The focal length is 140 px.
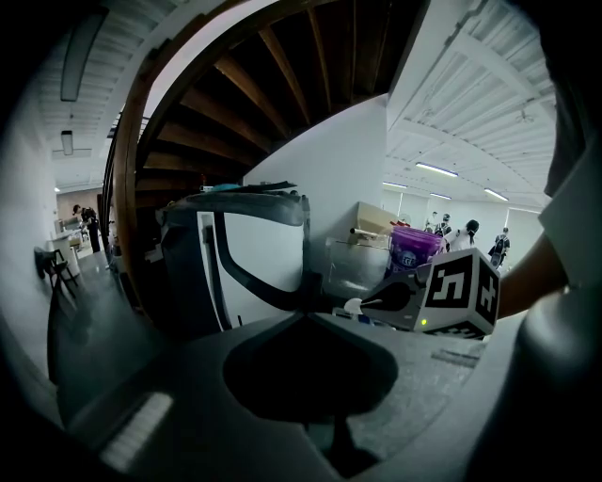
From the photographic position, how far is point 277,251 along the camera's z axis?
0.509 m

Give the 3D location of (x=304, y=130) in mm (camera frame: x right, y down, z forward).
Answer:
(18, -1272, 1360)

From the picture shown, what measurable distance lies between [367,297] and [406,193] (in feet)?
18.909

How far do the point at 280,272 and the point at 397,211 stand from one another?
5578mm

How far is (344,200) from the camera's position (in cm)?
156.9

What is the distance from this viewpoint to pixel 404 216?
452.7 centimetres

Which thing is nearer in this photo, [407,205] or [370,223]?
[370,223]

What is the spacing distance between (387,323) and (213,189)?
89.1 centimetres

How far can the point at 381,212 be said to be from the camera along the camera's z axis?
1.476m

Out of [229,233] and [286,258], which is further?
[286,258]

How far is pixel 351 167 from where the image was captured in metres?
1.441

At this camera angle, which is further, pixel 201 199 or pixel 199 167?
pixel 199 167

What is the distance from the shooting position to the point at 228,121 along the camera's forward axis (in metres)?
0.807

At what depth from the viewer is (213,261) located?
0.469 meters

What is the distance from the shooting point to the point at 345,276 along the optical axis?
1.361 ft

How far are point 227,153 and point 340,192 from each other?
1256mm

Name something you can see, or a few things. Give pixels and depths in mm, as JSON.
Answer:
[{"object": "purple tub", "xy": [412, 249], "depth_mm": 337}, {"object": "small white scoop", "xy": [356, 305], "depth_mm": 245}]

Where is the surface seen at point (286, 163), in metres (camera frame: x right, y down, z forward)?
(-0.191, -0.939, 1.542)
